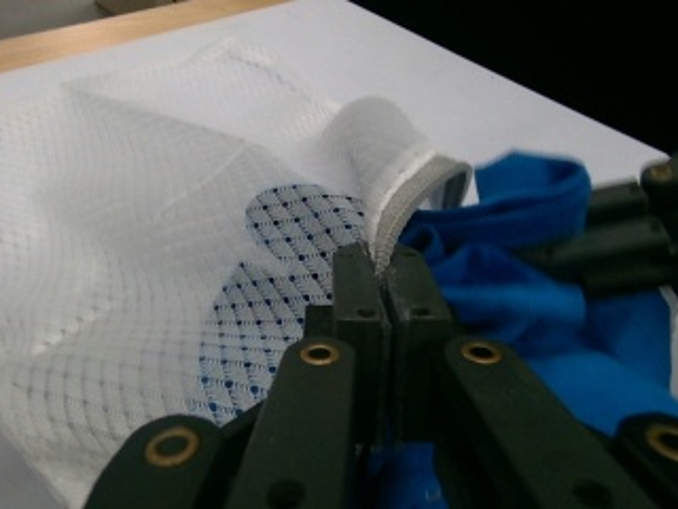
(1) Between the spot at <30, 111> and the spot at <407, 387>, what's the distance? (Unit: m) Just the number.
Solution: 0.320
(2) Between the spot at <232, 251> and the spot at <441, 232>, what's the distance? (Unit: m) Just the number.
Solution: 0.127
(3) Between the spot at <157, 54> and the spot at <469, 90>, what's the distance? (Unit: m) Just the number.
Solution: 0.251
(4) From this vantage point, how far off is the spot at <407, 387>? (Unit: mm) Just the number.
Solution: 76
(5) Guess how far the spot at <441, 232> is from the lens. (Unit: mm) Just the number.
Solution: 129
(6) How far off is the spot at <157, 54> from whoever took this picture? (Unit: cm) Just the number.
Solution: 35.6
